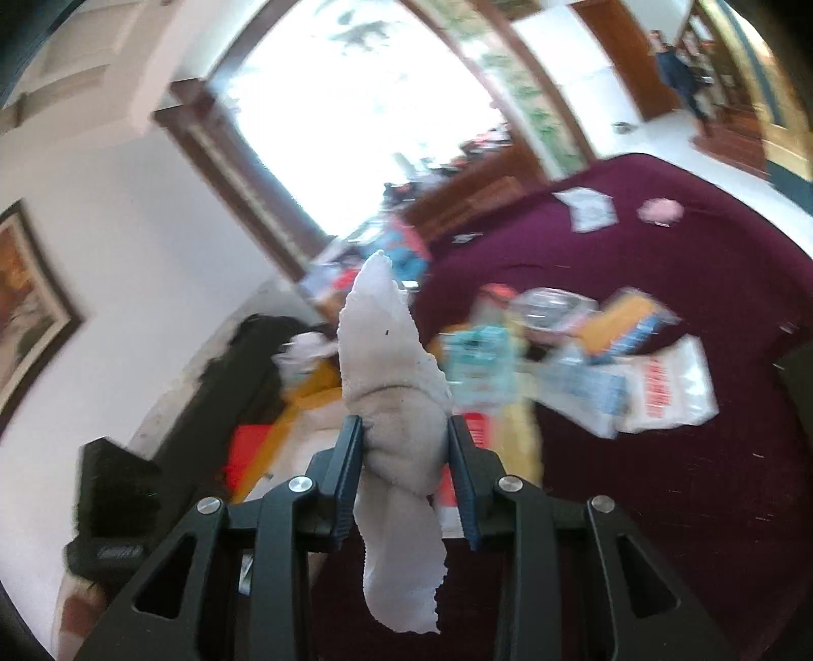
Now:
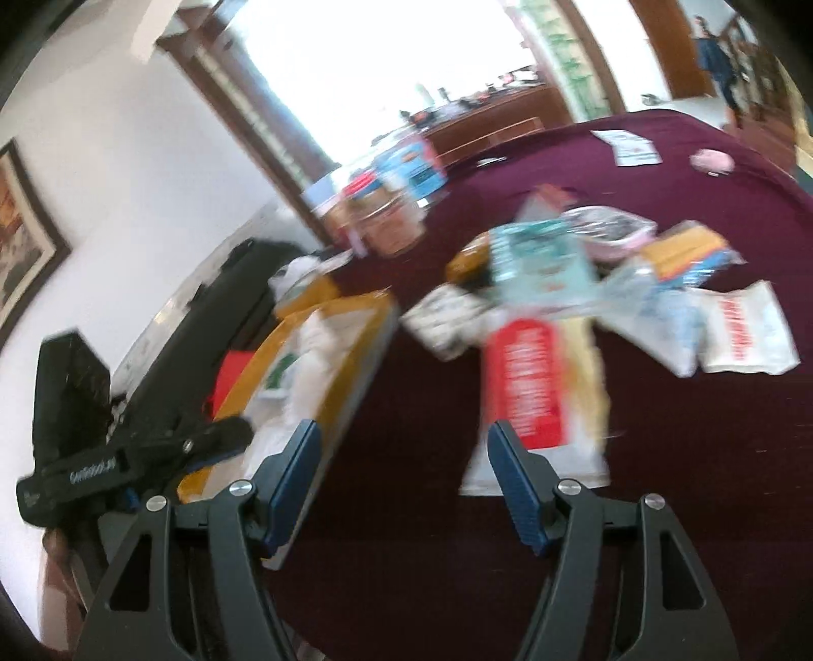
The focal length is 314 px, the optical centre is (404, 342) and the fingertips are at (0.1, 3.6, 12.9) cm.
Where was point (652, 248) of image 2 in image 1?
[584, 325]
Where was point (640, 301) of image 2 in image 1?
[567, 381]
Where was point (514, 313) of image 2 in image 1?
[461, 408]
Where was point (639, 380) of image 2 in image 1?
[570, 446]
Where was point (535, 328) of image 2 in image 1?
[475, 420]
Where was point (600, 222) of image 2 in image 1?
[541, 307]
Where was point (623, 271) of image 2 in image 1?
[556, 352]
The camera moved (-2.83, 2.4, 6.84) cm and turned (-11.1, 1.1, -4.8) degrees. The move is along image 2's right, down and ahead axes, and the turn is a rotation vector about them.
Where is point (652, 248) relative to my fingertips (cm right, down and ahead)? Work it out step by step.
Same point in image 1: (584, 325)
Lens distortion: too large to triangulate
Depth by eye ≈ 17.0 cm
Right of the camera ≈ 18.3 cm
Down from the camera ≈ -6.9 cm
From the fingertips = (right, down, depth) − fingertips = (18.3, -6.9, 17.0) − (0.1, 3.6, 12.9) = (18.2, -10.5, 4.1) cm
Is that point where the fingertips would close? no
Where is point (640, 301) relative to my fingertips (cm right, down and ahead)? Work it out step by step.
Same point in image 1: (567, 381)
Lens distortion: too large to triangulate
Depth by eye ≈ 15.7 cm
Right of the camera ≈ 15.0 cm
Down from the camera ≈ -2.6 cm
From the fingertips = (right, down, depth) − fingertips = (15.0, -2.6, 15.7) − (0.1, 3.6, 12.9) = (14.9, -6.2, 2.8) cm
Is that point where the fingertips would close? no
